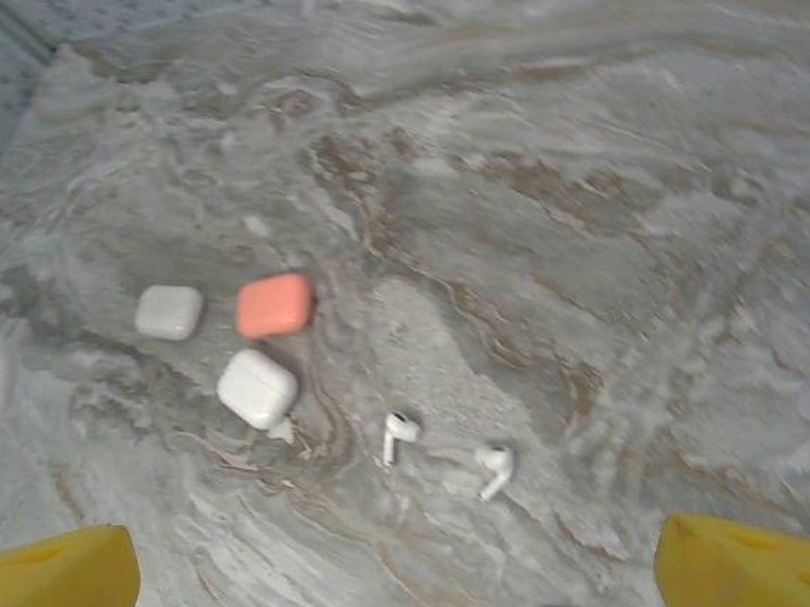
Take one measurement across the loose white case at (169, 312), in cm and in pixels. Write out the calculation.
Actual size ≈ 4.4 cm
Edge pixels: (169, 286), (169, 339)
Size in pixels = 339 - 286 = 53 px
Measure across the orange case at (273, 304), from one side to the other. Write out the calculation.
Actual size ≈ 4.5 cm
Edge pixels: (269, 277), (279, 335)
Size in pixels = √((279 - 269)² + (335 - 277)²) = 59 px
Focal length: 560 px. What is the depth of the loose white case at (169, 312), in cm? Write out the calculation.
Depth = focal length · actual size / size in pixels = 560 · 4.4 / 53 = 46.5 cm
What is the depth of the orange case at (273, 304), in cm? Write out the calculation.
Depth = focal length · actual size / size in pixels = 560 · 4.5 / 59 = 42.7 cm
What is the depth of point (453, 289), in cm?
37.3
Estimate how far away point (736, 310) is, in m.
0.301
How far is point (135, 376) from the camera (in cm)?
46.2
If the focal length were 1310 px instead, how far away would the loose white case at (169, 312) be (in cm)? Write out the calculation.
Depth = focal length · actual size / size in pixels = 1310 · 4.4 / 53 = 108.8 cm
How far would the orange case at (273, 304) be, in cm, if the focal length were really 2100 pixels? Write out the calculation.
Depth = focal length · actual size / size in pixels = 2100 · 4.5 / 59 = 160.2 cm
